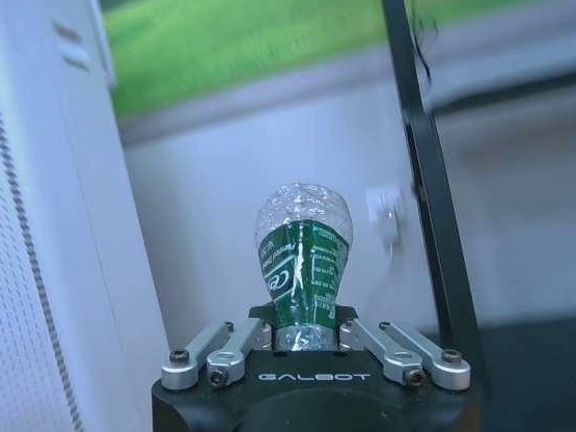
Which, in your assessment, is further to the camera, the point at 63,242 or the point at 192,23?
the point at 192,23

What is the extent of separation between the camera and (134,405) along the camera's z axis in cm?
75.1

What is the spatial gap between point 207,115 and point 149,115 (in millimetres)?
168

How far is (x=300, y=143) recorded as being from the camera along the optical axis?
1032mm

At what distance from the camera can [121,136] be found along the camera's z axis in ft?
3.699

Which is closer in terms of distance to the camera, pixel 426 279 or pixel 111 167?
pixel 111 167

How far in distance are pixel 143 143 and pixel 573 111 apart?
3.434 ft

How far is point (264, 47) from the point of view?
3.350 feet

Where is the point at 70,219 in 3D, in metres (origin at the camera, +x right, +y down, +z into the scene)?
(-0.369, 0.006, 0.679)

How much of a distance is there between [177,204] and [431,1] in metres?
0.799

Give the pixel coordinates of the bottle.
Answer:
(305, 266)

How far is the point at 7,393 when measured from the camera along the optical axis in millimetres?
661

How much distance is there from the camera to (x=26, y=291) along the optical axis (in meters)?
0.627

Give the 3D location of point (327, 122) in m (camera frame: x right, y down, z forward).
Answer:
(0.097, -0.231, 1.010)

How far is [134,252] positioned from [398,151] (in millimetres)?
645

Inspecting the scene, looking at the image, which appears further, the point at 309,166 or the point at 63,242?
the point at 309,166

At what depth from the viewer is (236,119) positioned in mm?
1061

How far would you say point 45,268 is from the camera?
629 mm
